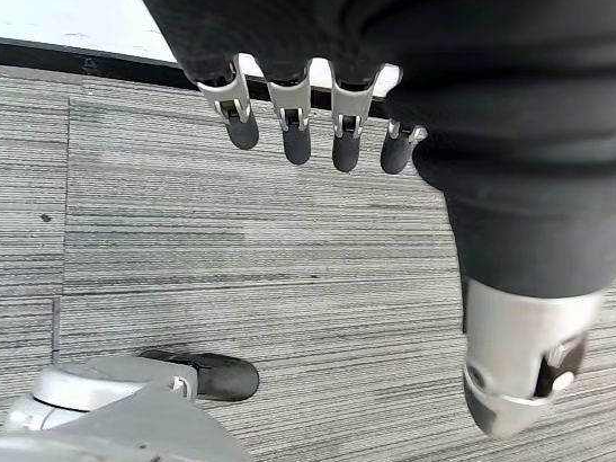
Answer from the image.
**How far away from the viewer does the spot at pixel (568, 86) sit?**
Roughly 4.3 centimetres.

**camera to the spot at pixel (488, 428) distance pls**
About 8.0 centimetres from the camera.

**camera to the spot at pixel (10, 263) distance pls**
Looks like 49.8 centimetres.

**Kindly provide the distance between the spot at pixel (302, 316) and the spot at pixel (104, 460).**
Straight line: 49.7 centimetres.

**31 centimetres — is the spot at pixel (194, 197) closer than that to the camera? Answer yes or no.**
no

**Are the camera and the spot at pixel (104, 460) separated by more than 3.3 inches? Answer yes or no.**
yes

